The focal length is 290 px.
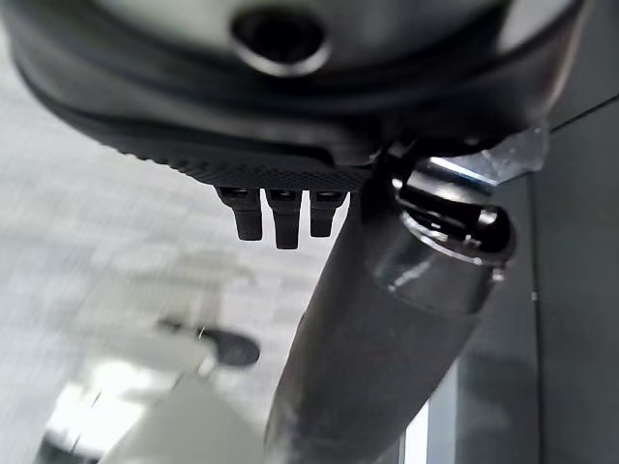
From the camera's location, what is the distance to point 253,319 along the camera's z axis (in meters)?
0.622

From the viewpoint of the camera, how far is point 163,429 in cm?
17.5

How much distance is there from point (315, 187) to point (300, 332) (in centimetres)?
6.4

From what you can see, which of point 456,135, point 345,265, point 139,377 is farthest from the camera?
point 139,377

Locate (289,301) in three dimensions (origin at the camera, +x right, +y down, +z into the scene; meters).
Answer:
(-0.075, 0.129, 0.654)

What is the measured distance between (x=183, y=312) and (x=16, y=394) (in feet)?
0.896

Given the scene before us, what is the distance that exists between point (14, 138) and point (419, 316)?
749mm

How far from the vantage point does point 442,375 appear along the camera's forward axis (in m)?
0.091

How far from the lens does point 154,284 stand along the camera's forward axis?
563mm

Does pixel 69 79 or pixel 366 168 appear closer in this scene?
pixel 69 79

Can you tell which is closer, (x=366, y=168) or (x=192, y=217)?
(x=366, y=168)

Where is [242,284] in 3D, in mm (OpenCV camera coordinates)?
(-172, 88, 622)

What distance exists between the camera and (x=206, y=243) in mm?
608

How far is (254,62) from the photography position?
48 millimetres

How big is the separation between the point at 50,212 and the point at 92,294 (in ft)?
0.534

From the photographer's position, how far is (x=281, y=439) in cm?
13.0

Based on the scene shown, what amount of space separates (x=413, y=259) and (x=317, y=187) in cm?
3.5

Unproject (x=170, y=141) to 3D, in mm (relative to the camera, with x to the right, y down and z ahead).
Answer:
(-33, -22, 63)

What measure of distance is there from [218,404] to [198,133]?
0.210 meters

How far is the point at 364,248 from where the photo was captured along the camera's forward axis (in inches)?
3.40

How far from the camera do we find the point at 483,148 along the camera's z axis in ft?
0.231

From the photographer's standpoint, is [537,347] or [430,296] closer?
[430,296]

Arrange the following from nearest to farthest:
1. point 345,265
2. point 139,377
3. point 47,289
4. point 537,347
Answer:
1. point 345,265
2. point 139,377
3. point 47,289
4. point 537,347
